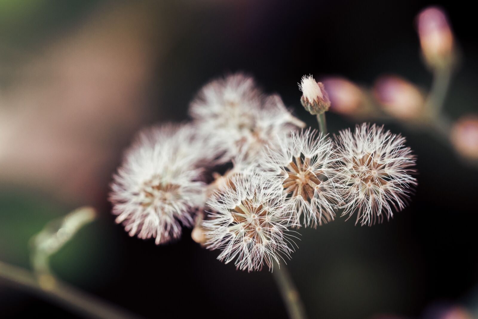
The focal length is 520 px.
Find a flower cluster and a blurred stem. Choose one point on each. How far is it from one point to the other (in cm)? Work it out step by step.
Flower cluster: pixel (255, 174), depth ≈ 5.7 cm
Blurred stem: pixel (438, 91), depth ≈ 9.0 cm
Gap across the image ≈ 3.5 cm
Depth gap = 9.0 − 5.7 = 3.3 cm
Distance = √(gap across the image² + depth gap²) = √(3.5² + 3.3²) = 4.8 cm
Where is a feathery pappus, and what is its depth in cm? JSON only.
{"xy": [161, 182], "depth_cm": 6.3}
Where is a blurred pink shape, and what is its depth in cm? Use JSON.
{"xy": [435, 36], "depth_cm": 8.4}
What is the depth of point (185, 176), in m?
0.064
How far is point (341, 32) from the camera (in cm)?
10.4
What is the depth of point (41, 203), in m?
0.098
